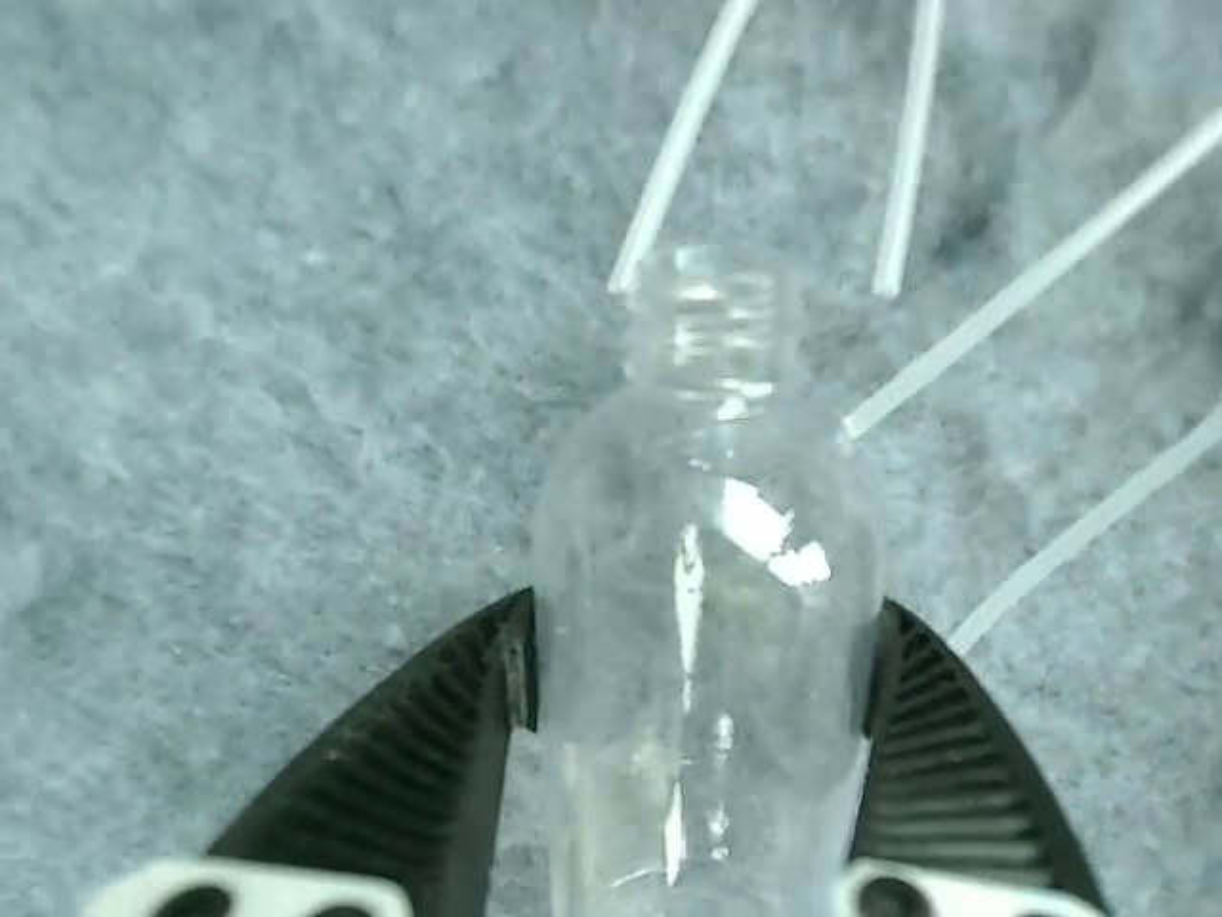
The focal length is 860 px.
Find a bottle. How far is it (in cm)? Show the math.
Location: (711, 591)
Opposite edges: (535, 581), (879, 581)
Apparent size = 879 - 535 = 344 px
True size ≈ 4.9 cm
Depth = focal length × true size / apparent size = 860 × 4.9 / 344 = 12.2 cm
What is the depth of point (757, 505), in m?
0.12
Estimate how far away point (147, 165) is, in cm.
11.1
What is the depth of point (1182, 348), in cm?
12.3
